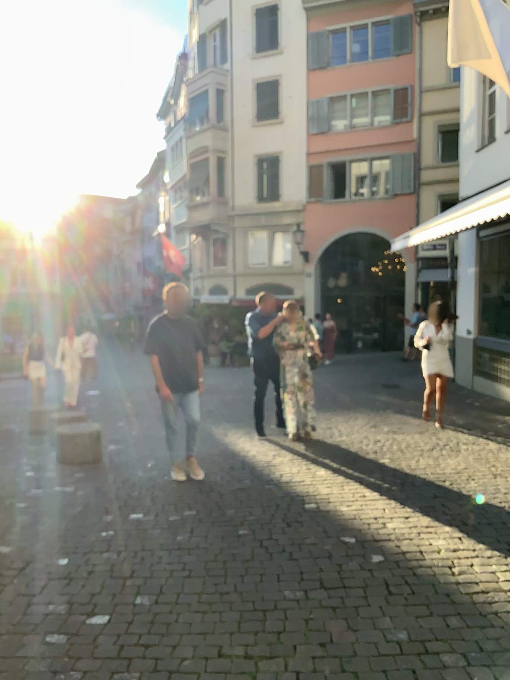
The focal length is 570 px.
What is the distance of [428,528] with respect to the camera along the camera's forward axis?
12.5 feet

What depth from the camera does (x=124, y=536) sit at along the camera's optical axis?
382 centimetres

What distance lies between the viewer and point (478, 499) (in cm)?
442

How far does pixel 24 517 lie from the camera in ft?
13.5

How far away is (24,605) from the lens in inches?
114

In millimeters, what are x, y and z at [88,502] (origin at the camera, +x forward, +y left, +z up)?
(4516, 1307, -1332)

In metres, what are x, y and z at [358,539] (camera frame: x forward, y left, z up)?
(3.66, -0.67, -1.32)

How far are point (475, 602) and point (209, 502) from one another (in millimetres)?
2234

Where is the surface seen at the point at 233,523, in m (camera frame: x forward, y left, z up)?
(4.04, 0.14, -1.34)

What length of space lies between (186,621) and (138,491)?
2194 millimetres

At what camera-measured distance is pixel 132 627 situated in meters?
2.66

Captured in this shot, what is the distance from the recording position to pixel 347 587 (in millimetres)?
3000

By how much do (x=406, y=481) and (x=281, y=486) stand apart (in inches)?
42.3

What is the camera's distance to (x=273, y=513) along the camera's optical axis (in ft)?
13.9

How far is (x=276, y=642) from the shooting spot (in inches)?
98.8
